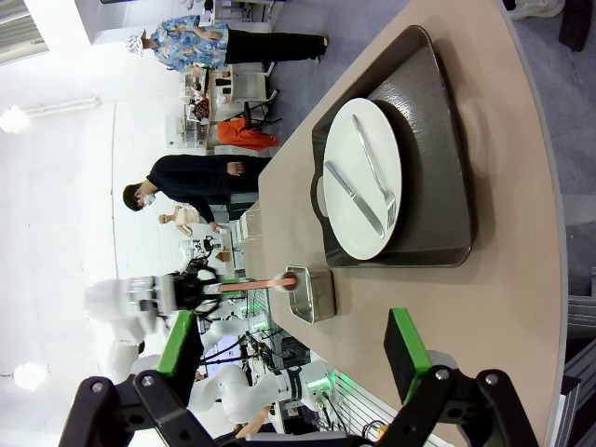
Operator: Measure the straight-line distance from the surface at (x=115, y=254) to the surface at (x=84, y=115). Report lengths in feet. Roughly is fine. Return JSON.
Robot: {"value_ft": 7}
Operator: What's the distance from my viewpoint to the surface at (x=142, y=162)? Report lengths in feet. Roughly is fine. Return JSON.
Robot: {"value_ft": 14}
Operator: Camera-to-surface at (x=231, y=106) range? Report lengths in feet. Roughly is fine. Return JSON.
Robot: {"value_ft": 14}
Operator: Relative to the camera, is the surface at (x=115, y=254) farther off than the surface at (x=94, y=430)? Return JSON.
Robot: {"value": true}
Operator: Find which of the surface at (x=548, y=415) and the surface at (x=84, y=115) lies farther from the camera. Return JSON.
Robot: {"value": "surface at (x=84, y=115)"}
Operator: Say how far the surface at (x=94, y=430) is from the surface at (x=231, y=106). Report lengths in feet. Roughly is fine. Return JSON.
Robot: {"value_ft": 15}
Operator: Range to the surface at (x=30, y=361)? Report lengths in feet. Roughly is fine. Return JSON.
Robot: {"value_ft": 11}
